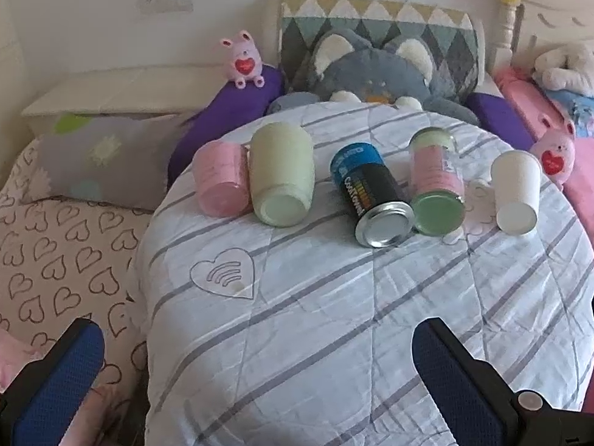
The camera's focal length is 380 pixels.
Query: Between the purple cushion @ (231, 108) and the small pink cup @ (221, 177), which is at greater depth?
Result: the purple cushion
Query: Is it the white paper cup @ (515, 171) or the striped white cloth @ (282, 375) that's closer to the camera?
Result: the striped white cloth
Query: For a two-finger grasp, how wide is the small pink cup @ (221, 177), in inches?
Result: 2.3 in
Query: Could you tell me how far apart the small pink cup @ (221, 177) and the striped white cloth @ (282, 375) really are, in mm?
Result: 213 mm
